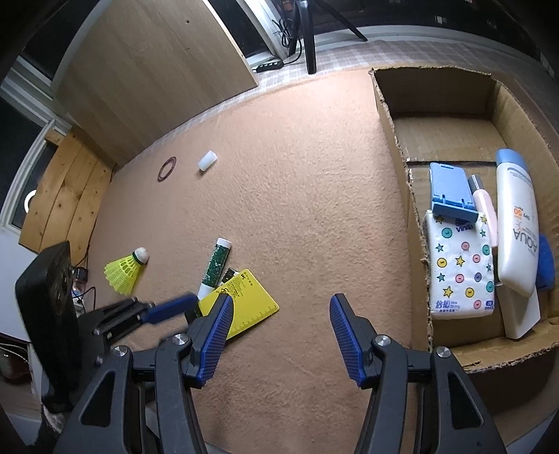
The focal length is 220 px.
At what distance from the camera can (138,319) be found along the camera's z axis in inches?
5.41

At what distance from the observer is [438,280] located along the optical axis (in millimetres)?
105

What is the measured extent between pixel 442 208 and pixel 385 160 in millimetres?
96

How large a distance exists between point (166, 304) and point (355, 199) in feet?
0.626

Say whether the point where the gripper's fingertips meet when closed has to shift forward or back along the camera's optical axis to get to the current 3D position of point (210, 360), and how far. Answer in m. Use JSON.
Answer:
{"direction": "back", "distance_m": 0.058}

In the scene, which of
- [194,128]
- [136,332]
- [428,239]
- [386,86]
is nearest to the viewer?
[428,239]

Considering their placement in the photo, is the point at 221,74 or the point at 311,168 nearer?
the point at 311,168

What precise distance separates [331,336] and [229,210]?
178 millimetres

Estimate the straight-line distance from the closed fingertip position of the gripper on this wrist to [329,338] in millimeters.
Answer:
65

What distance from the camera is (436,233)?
0.115 metres

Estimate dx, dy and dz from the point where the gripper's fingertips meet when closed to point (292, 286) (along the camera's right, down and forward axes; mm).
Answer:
(11, 5, 57)

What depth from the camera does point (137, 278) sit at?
0.295m

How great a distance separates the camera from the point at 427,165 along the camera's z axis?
0.523ft

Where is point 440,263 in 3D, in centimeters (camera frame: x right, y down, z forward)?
(10.2, 1.5, 10.8)

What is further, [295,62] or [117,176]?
[117,176]

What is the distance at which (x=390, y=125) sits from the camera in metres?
0.125

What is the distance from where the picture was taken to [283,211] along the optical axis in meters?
0.217

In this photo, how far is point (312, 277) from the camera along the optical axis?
0.182 metres

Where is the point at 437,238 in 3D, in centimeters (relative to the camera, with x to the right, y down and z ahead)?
(10.4, -0.1, 11.3)

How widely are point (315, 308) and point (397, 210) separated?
0.368 ft

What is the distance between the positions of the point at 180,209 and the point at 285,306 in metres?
0.219

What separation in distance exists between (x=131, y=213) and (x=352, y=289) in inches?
17.80

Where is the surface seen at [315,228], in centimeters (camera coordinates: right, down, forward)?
(3.3, -1.1, 19.6)

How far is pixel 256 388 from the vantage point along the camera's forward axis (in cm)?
16.4

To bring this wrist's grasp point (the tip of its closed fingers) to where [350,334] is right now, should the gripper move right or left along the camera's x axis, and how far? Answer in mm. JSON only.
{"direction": "right", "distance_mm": 28}

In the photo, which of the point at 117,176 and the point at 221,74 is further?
the point at 117,176

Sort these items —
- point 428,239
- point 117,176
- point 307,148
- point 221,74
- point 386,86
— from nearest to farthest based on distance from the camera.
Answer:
1. point 428,239
2. point 386,86
3. point 307,148
4. point 221,74
5. point 117,176
